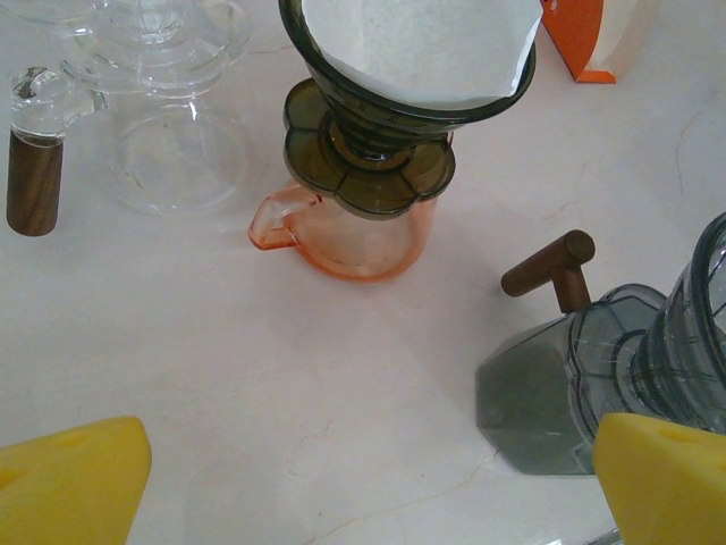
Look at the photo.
how far past pixel (170, 41) is pixel (634, 254), depth-wise
(Unit: mm) Answer: 162
Which is further off, pixel (197, 91) or pixel (244, 284)? Answer: pixel (244, 284)
Estimate the distance between the camera and the dripper seen at (368, 169). (Unit: mm) Answer: 229
In this picture, how far from the camera is pixel (35, 486) in mm? Answer: 65
